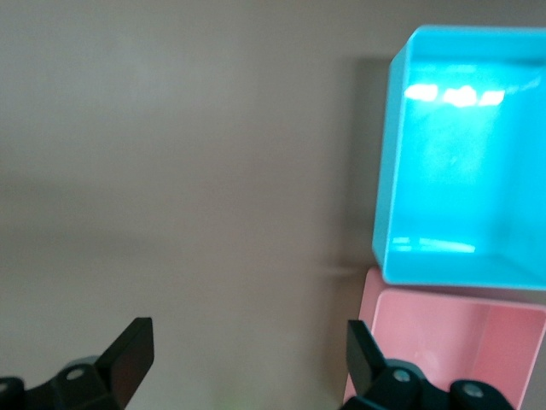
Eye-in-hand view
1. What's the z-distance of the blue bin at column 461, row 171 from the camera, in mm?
~511 mm
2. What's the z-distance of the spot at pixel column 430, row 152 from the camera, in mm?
~500 mm
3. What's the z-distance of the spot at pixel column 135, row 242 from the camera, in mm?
~556 mm
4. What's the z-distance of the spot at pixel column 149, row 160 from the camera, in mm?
~508 mm
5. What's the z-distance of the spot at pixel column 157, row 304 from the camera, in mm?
~594 mm
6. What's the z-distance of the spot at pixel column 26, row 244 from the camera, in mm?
~558 mm
